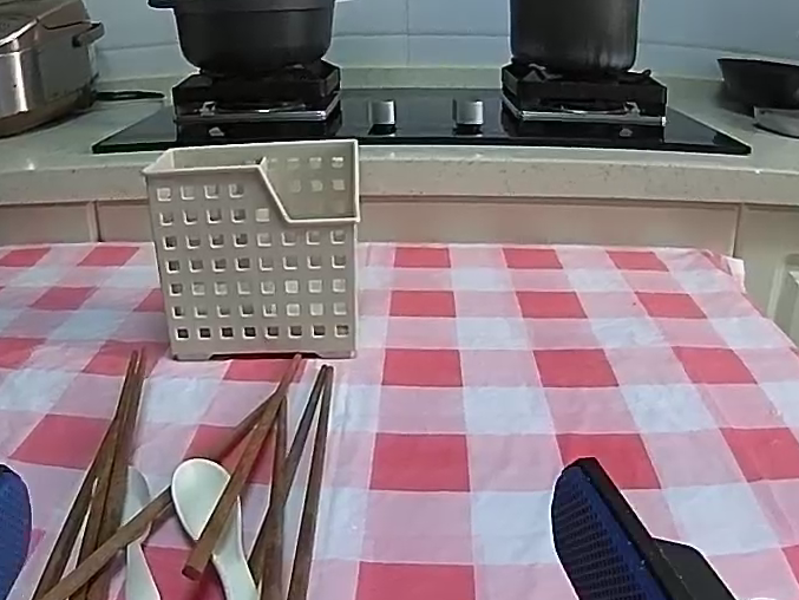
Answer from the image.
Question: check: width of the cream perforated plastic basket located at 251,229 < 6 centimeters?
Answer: no

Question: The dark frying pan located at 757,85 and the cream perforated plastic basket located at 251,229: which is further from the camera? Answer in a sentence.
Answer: Comparing the cream perforated plastic basket located at 251,229 and the dark frying pan located at 757,85, the more distant object is the dark frying pan.

